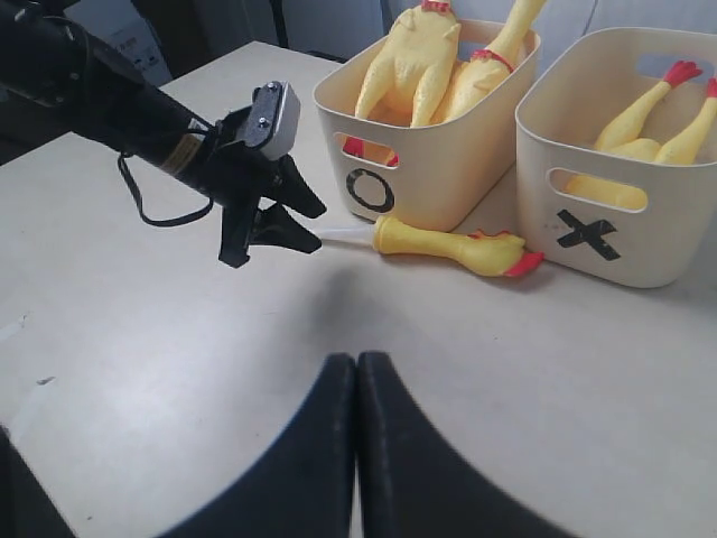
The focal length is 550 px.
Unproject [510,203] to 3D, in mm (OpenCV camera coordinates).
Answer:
(173, -48, 622)

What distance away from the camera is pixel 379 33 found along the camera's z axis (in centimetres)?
131.9

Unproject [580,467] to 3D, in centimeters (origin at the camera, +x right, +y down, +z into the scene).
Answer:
(15.9, 15.7, 39.5)

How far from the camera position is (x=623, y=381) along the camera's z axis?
0.440m

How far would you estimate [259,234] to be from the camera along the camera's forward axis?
0.477m

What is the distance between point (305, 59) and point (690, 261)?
0.723m

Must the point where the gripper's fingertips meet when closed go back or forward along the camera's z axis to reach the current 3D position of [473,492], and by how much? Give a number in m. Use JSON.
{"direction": "back", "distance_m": 0.053}

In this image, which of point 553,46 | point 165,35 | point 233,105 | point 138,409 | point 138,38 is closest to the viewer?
point 138,409

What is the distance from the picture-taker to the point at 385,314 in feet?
1.730

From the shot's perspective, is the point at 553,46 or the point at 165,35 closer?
the point at 553,46

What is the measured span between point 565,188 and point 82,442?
0.479 metres

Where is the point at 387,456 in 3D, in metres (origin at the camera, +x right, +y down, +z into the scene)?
(0.004, 0.029, 0.077)

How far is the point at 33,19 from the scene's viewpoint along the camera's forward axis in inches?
12.75

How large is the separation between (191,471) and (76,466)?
0.100 m

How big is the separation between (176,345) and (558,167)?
0.386 metres

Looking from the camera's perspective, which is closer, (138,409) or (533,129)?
(138,409)

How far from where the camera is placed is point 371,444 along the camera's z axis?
8.3cm

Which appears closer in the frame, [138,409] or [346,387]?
[346,387]

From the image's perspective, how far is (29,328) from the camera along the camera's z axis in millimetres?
585

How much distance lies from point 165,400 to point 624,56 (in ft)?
1.897

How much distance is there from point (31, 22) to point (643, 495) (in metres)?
0.487

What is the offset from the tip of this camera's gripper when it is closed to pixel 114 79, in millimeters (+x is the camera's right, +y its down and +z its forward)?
(-158, -141, 244)

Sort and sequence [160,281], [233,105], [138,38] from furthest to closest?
[138,38], [233,105], [160,281]

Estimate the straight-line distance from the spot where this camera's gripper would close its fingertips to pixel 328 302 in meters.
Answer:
0.432

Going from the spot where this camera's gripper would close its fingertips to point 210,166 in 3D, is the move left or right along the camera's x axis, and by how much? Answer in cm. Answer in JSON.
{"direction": "left", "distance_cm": 11.0}

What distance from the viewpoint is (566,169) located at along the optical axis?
0.459 meters

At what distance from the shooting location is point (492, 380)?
0.457m
